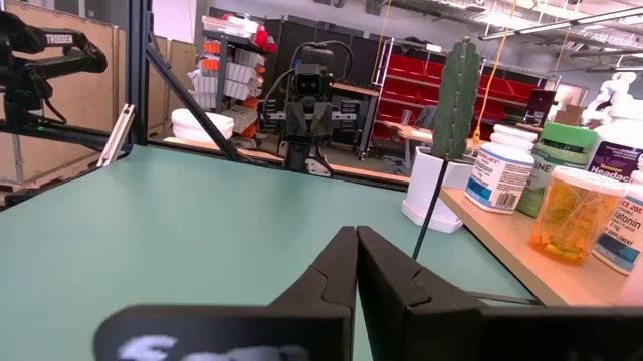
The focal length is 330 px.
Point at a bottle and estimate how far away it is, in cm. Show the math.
Position in the image: (503, 165)
Opposite edges: (487, 208), (517, 130)
Apparent span = √((517 - 487)² + (208 - 130)²) = 84 px
Real span ≈ 8.3 cm
Depth = focal length · real span / apparent span = 330 · 8.3 / 84 = 32.6 cm
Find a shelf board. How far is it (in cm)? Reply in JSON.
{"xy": [566, 285], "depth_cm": 21.3}
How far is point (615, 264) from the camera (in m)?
0.254
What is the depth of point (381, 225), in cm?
59.1
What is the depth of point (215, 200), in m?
0.560
